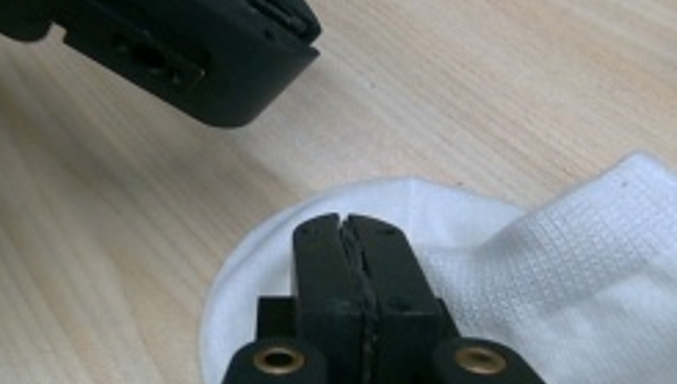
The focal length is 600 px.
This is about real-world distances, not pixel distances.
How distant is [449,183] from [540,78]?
0.037 m

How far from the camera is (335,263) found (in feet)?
0.270

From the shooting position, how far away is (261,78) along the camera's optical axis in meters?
0.109

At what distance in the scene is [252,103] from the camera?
0.113m

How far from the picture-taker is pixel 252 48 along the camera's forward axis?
0.343 ft

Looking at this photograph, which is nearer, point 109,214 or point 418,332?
point 418,332

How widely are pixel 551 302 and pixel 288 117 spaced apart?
0.077 metres

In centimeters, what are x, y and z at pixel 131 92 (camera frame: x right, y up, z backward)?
(-5.4, 2.6, -15.5)

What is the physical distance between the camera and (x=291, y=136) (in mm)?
143

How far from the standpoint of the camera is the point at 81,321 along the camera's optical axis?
0.121m

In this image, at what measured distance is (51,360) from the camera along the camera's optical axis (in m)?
0.117

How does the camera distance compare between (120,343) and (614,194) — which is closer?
(614,194)

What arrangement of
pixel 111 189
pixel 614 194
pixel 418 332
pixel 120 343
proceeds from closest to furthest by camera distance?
pixel 418 332 < pixel 614 194 < pixel 120 343 < pixel 111 189

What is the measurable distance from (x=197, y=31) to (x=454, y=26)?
7.9cm

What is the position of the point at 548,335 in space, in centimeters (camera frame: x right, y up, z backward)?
(3.2, -2.2, -9.3)

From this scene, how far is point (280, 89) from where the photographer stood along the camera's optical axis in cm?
11.3
